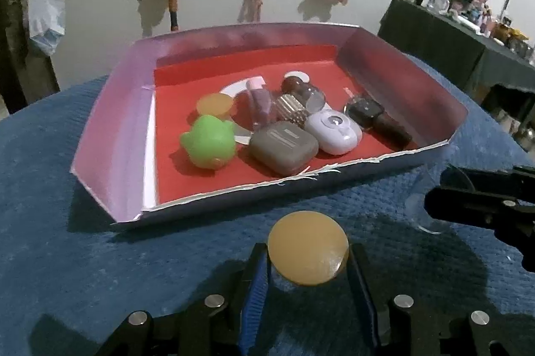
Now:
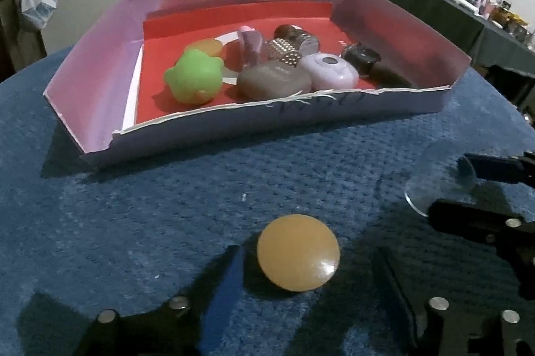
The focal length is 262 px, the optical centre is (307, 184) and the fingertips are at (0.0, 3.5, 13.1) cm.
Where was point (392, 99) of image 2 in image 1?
[393, 162]
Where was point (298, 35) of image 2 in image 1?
[304, 90]
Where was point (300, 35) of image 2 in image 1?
[306, 90]
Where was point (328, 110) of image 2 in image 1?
[333, 179]
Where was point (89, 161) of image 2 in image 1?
[118, 226]
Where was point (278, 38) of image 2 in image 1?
[286, 93]
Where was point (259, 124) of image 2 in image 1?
[270, 195]
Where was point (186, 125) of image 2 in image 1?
[207, 203]
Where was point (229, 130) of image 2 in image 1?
[244, 201]
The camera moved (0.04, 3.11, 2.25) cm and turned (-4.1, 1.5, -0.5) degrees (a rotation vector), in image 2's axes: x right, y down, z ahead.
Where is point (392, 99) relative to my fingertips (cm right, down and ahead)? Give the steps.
Match in image 1: (393, 162)
Lens distortion: too large to triangulate
Depth ≈ 18.1 cm
Right of the camera ≈ 6.4 cm
Down from the camera ≈ -6.4 cm
From the fingertips = (right, down, depth) − fingertips = (6.4, -6.4, 18.1) − (0.0, 3.5, 13.1) = (6.4, -9.9, 5.0) cm
Would the fingertips close on that exact spot? no
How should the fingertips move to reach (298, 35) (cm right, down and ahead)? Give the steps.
Match in image 1: (304, 90)
Lens distortion: too large to triangulate
Depth ≈ 22.8 cm
Right of the camera ≈ -1.0 cm
Down from the camera ≈ -14.7 cm
From the fingertips = (right, down, depth) − fingertips = (-1.0, -14.7, 22.8) − (0.0, 3.5, 13.1) = (-1.0, -18.2, 9.7) cm
Would the fingertips close on that exact spot? no
